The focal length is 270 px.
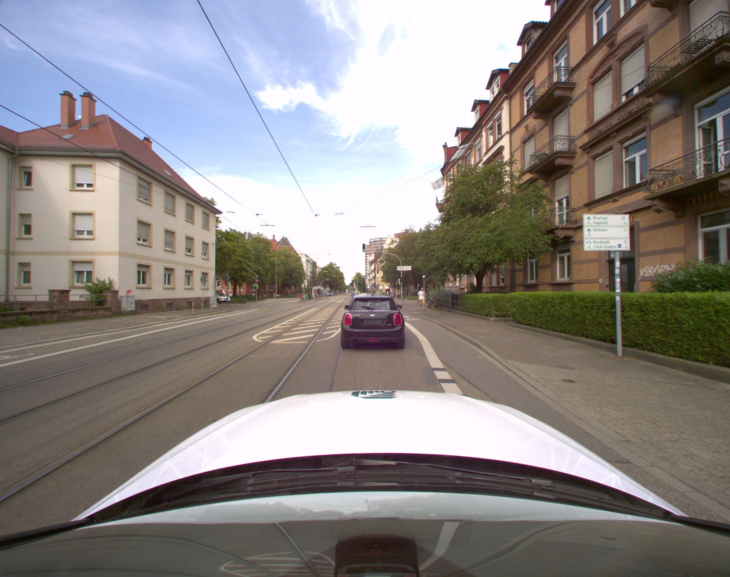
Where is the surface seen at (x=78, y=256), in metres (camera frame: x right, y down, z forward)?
(-18.21, -1.88, 17.08)

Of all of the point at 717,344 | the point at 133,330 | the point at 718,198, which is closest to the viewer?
the point at 717,344

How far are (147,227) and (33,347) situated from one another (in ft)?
47.0

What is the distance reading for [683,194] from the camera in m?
9.22

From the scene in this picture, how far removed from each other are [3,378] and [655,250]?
60.9 ft

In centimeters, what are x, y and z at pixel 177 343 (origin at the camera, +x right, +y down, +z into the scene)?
(-614, 176, 869)

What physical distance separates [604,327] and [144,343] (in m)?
12.8

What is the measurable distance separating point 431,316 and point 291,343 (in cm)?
902

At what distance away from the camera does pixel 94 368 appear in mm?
5743

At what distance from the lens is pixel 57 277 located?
17.0 meters

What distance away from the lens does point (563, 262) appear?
15.5 meters

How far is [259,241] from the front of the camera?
7004 centimetres

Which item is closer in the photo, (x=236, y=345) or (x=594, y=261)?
(x=236, y=345)

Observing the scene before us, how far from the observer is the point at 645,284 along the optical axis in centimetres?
1063

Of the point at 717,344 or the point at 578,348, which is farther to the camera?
the point at 578,348

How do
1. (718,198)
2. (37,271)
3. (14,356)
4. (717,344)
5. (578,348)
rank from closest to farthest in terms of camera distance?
(717,344), (578,348), (14,356), (718,198), (37,271)

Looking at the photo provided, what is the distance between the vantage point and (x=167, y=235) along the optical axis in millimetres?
22139

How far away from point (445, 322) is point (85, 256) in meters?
22.0

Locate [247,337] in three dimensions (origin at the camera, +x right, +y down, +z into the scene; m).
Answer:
(-4.31, 1.76, 9.57)

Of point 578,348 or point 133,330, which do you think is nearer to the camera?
point 578,348

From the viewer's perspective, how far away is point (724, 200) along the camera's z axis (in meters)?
8.34

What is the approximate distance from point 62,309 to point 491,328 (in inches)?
806

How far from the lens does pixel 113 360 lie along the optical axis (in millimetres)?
6509
